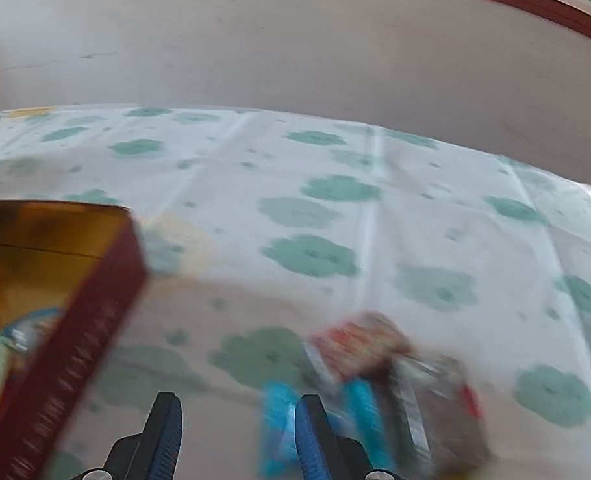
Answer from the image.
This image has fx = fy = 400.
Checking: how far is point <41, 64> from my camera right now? Roughly 123.3 centimetres.
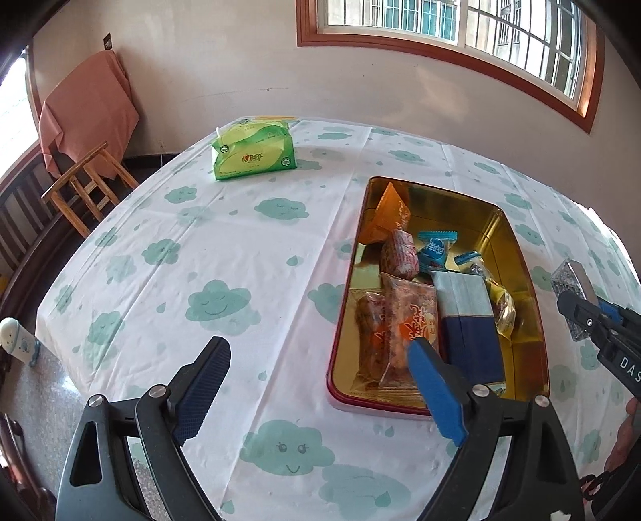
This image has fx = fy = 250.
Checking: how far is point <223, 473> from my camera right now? Roughly 12.7 centimetres.
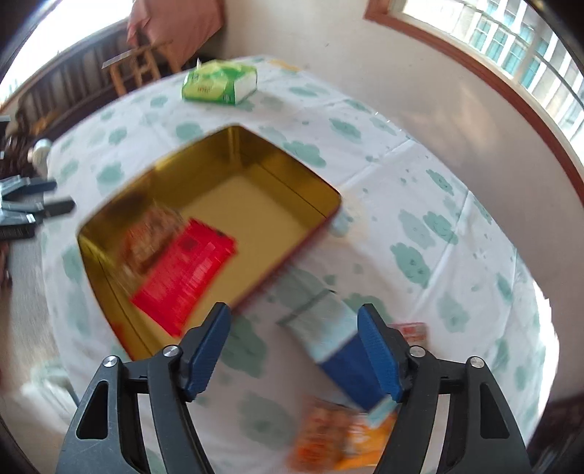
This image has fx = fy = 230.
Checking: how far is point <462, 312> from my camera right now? Roughly 22.6 centimetres.
